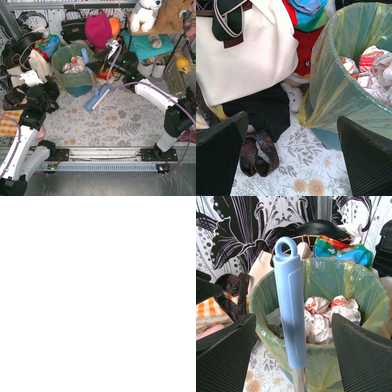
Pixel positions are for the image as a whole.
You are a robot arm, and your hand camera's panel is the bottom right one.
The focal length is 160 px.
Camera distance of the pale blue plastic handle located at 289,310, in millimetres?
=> 140mm
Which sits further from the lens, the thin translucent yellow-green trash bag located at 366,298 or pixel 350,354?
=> the thin translucent yellow-green trash bag located at 366,298
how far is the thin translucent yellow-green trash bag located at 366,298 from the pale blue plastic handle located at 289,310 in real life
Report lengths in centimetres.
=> 24.6cm
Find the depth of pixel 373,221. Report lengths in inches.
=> 20.0in
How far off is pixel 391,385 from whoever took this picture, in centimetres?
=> 6.2cm
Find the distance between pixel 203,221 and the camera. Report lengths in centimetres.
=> 53.8cm
